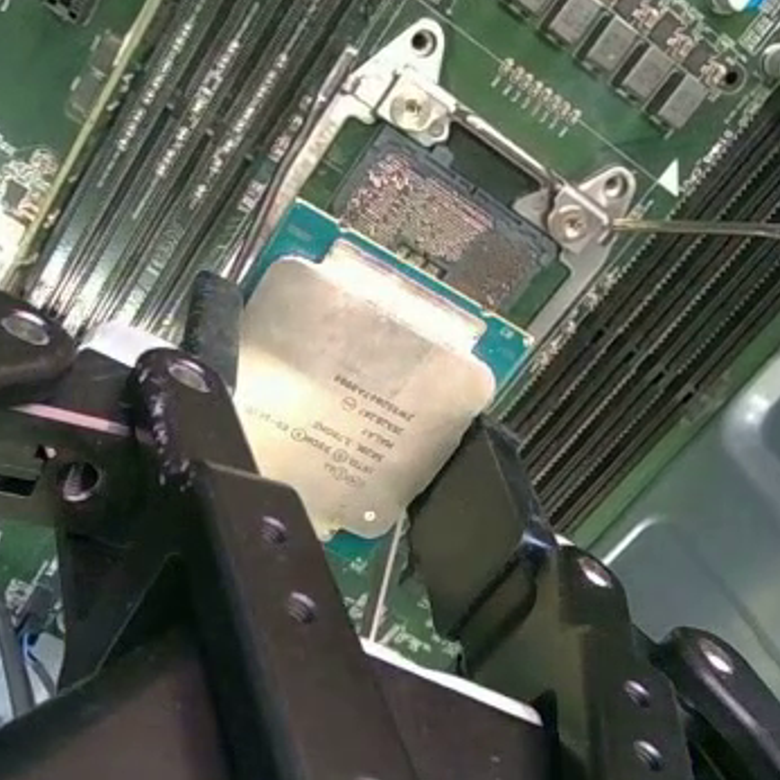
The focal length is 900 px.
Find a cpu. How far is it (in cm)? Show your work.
Position in the image: (377, 388)
Endpoints: (241, 322), (451, 450)
Span in pixels = √((451 − 241)² + (450 − 322)²) = 246 px
Real span ≈ 4.1 cm
Distance from the camera = focal length × real span ÷ span in pixels = 900 × 4.1 ÷ 246 = 15.0 cm
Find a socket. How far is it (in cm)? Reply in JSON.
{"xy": [458, 208], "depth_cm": 20.7}
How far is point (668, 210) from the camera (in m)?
0.212
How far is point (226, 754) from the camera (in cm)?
6.8
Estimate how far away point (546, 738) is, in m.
0.090
